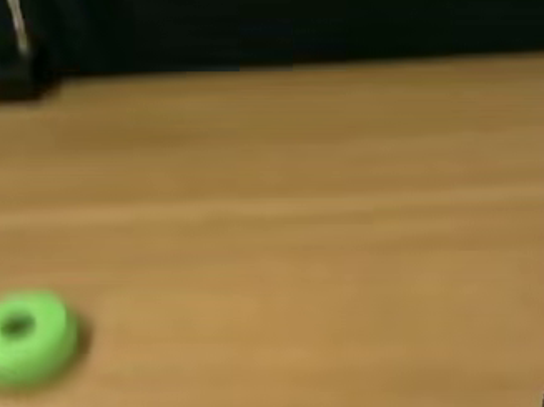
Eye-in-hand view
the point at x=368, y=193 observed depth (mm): 437
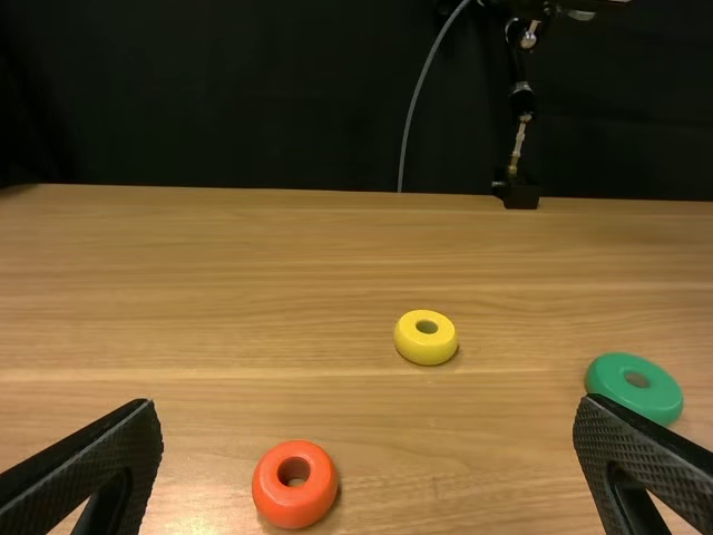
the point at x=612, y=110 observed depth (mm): 695
